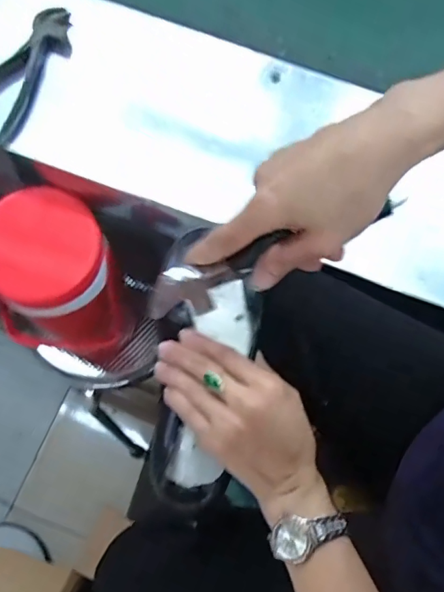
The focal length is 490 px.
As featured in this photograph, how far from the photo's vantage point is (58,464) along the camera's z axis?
47.71 inches

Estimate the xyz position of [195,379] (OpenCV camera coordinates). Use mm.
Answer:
(-19, 63, 350)

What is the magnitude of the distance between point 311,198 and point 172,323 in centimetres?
15.7

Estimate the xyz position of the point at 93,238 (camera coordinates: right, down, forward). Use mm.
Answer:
(-149, -59, 601)

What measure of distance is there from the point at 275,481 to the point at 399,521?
0.596ft

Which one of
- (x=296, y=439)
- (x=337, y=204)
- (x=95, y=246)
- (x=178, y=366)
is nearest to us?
(x=337, y=204)

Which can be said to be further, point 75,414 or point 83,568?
point 75,414

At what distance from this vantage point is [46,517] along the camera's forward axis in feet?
3.74

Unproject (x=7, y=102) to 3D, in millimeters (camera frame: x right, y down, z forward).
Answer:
(-245, -210, 630)

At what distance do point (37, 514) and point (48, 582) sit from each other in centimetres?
35.5

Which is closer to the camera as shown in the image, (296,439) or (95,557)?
(296,439)

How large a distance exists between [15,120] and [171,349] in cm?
39.5

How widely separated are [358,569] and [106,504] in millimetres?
1026

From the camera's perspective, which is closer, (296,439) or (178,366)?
(296,439)

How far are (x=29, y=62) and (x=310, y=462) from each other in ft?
1.86

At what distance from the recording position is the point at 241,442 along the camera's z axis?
31.3 cm

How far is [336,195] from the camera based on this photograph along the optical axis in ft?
0.95

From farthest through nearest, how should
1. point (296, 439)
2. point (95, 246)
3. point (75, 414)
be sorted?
1. point (75, 414)
2. point (95, 246)
3. point (296, 439)

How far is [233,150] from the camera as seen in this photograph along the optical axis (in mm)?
605

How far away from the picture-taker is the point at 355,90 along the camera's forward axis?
25.11 inches

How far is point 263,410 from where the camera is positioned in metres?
0.32

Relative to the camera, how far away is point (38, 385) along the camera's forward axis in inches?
51.62

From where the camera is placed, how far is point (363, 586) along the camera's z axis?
0.28 m
